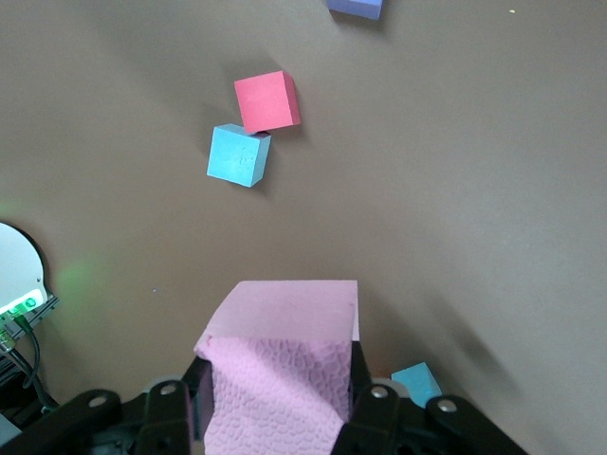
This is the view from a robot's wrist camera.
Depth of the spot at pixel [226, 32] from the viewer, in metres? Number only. 0.463
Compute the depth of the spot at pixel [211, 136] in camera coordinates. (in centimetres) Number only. 50.9
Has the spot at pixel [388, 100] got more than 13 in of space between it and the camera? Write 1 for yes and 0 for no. 1
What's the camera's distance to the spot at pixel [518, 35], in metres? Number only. 0.420
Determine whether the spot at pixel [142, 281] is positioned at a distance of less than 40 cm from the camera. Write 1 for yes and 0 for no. 0
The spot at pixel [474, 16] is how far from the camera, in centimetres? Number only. 42.0
